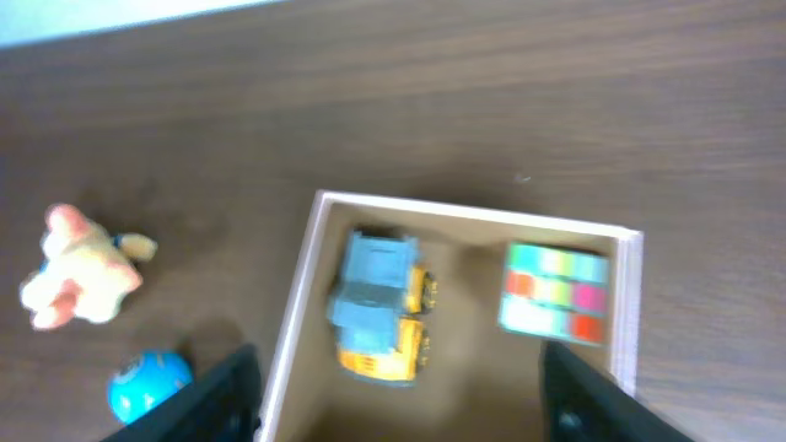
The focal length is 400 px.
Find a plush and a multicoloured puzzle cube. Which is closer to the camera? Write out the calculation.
Plush: pixel (86, 278), depth ≈ 34.3 cm
Multicoloured puzzle cube: pixel (555, 289), depth ≈ 25.7 cm
Depths: 25.7 < 34.3
Answer: multicoloured puzzle cube
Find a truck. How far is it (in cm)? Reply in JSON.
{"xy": [383, 294], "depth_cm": 26.6}
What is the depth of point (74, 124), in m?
0.494
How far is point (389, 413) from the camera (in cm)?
30.9
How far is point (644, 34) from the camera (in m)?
0.357
